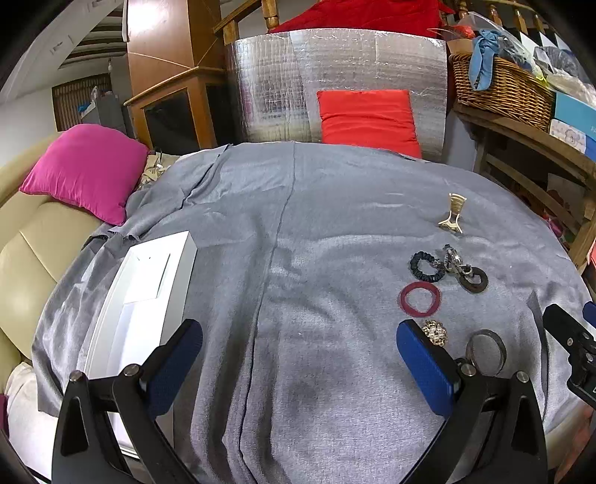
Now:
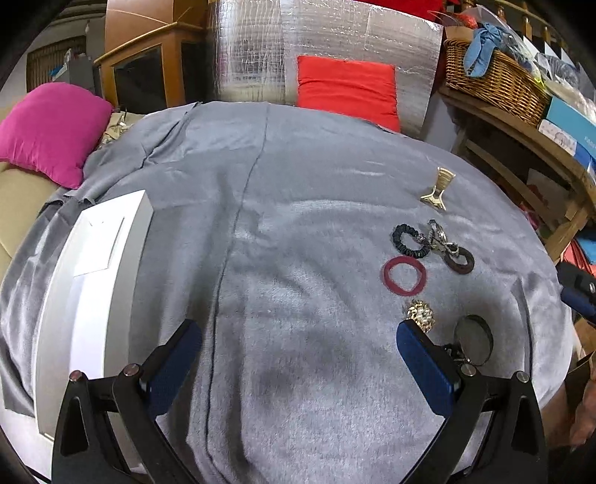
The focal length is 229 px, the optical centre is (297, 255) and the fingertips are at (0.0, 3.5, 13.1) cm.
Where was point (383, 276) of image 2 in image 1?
[400, 301]
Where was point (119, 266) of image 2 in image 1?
[170, 297]
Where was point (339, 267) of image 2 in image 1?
[361, 295]
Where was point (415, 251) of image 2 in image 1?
[430, 276]
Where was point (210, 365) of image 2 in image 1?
[248, 378]
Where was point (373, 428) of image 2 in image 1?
[386, 434]
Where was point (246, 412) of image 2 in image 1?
[276, 416]
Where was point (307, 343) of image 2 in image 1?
[331, 360]
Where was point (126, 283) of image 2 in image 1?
[175, 312]
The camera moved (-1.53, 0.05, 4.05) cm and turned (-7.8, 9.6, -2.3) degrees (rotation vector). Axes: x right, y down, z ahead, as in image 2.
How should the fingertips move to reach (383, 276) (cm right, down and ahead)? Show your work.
In image 1: (400, 301)
Lens distortion: too large to triangulate
Depth by eye ~ 23.7 cm
Right of the camera ~ 9.4 cm
Down from the camera ~ 2.3 cm
From the fingertips = (right, down, depth) - fingertips = (9.4, 2.3, 23.7) - (0.0, 3.5, 13.1) = (9.4, -1.2, 10.6) cm
Between the fingers? no
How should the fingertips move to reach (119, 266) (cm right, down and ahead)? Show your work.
In image 1: (170, 297)
Lens distortion: too large to triangulate
Depth by eye ~ 18.7 cm
Right of the camera ~ -18.6 cm
Down from the camera ~ 1.1 cm
From the fingertips = (right, down, depth) - fingertips = (-18.6, 1.1, 18.7) - (0.0, 3.5, 13.1) = (-18.6, -2.4, 5.6) cm
Between the fingers? no
